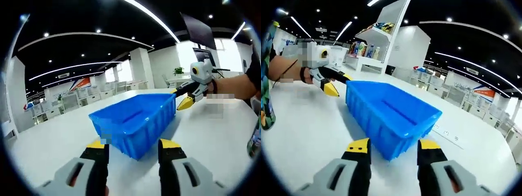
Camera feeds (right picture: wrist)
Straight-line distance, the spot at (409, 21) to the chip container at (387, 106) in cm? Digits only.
359.1
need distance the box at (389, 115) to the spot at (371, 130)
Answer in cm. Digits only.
12.7
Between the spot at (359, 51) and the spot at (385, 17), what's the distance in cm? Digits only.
83.9
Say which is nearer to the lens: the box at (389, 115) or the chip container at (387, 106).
box
